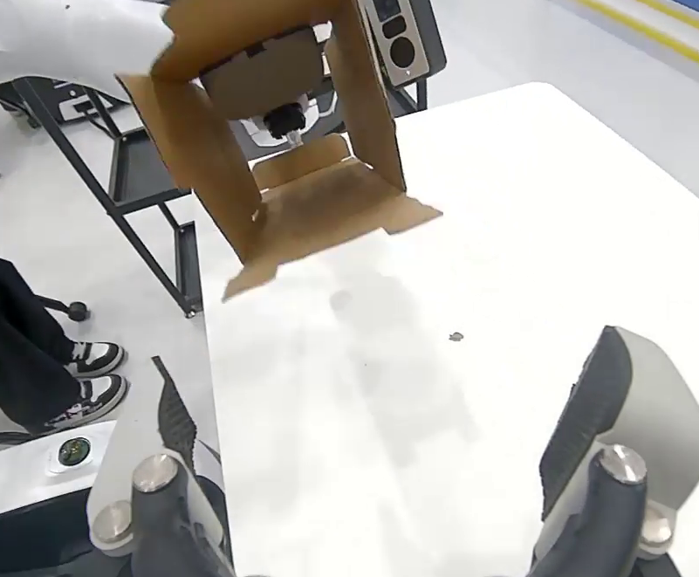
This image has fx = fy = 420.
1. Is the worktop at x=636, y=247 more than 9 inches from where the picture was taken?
yes
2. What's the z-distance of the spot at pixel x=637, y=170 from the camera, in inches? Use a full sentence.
The range from the camera to the spot at pixel x=637, y=170 is 20.2 inches.
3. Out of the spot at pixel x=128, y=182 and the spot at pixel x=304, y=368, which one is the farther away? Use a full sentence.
Of the spot at pixel x=128, y=182 and the spot at pixel x=304, y=368, the more distant from the viewpoint is the spot at pixel x=128, y=182.
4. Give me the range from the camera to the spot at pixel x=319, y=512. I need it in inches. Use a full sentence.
The spot at pixel x=319, y=512 appears at a camera distance of 12.9 inches.
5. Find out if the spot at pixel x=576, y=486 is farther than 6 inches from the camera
no
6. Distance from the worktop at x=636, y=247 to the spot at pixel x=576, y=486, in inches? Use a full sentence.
The direct distance between the spot at pixel x=576, y=486 and the worktop at x=636, y=247 works out to 18.3 inches.
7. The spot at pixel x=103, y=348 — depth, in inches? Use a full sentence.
In camera coordinates, the spot at pixel x=103, y=348 has a depth of 43.8 inches.
